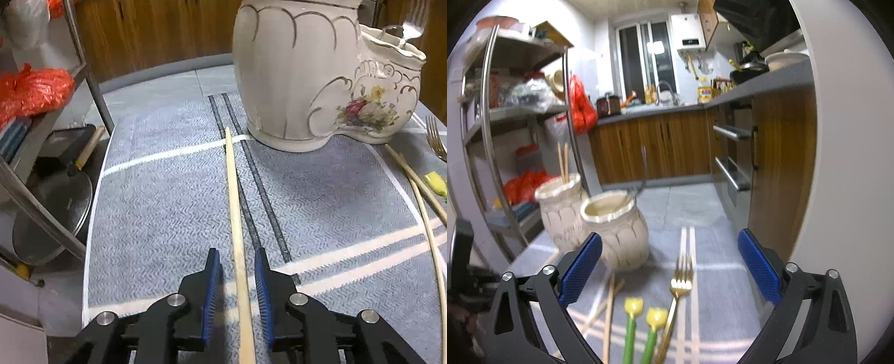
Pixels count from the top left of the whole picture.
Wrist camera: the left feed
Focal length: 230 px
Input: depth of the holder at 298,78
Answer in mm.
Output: approx. 122 mm
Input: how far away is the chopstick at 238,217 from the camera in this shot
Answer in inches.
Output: approx. 5.7 in
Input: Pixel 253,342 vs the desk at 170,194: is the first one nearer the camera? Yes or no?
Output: yes
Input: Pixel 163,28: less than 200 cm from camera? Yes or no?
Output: yes
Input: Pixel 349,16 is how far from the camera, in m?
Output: approx. 0.096 m
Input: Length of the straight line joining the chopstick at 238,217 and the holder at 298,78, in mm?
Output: approx. 93 mm
